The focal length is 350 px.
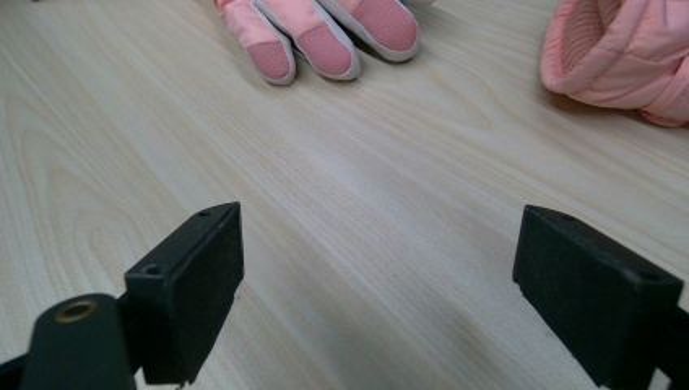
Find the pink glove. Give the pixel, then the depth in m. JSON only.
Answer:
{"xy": [324, 28], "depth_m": 0.186}

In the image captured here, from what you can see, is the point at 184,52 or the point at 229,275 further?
the point at 184,52

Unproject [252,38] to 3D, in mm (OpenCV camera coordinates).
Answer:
(-50, -86, 192)

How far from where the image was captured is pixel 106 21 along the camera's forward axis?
0.262 m

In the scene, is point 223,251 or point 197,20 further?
point 197,20

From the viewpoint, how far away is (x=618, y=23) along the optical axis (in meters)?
0.133

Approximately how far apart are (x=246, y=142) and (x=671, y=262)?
18.5 cm

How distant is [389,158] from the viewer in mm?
166

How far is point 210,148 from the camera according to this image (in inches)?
7.08

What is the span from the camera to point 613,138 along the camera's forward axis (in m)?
0.161

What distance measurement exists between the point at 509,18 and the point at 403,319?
198 millimetres

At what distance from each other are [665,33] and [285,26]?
0.167 meters

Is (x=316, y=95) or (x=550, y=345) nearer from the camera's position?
(x=550, y=345)

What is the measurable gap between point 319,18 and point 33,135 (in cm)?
17.3

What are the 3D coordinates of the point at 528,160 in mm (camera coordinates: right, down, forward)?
(84, -16, 159)

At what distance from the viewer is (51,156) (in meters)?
0.187

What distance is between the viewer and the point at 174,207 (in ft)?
0.528

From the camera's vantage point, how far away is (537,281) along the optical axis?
87 mm
